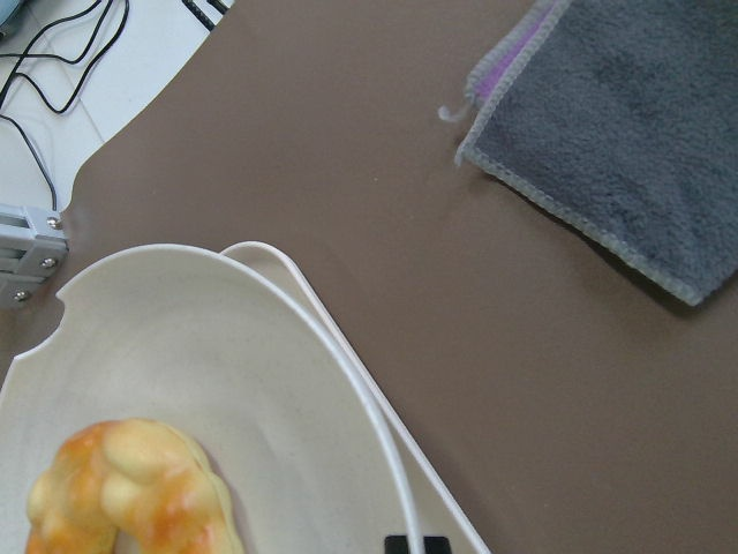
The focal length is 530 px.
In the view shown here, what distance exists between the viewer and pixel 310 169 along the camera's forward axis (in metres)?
0.27

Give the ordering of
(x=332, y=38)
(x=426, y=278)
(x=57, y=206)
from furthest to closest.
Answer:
1. (x=57, y=206)
2. (x=332, y=38)
3. (x=426, y=278)

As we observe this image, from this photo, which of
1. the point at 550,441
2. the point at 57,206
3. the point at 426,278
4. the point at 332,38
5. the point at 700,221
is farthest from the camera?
the point at 57,206

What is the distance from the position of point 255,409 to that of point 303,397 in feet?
0.09

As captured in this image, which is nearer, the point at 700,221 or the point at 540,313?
the point at 700,221

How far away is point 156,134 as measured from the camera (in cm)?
32.3

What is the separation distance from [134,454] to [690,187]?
0.23m

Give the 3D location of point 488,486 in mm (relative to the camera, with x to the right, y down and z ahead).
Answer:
(48, 87, 219)

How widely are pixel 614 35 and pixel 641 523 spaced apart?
0.19m

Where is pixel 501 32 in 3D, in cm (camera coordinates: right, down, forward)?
(5.7, -10.7, 23.5)

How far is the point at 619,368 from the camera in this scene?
0.20m

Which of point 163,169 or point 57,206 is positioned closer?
point 163,169

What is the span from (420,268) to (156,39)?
15.42 inches

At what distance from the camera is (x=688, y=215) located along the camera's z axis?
0.629 feet

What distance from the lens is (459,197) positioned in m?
0.24

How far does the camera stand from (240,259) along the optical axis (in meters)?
0.28

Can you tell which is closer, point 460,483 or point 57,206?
point 460,483

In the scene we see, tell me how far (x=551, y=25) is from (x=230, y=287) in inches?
6.69

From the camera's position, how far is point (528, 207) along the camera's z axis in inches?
8.77

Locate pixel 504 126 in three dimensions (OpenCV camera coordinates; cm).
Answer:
(5.6, -6.3, 22.5)

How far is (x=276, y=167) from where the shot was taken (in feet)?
0.92

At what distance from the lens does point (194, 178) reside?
30.6cm

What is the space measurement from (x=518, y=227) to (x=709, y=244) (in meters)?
0.07
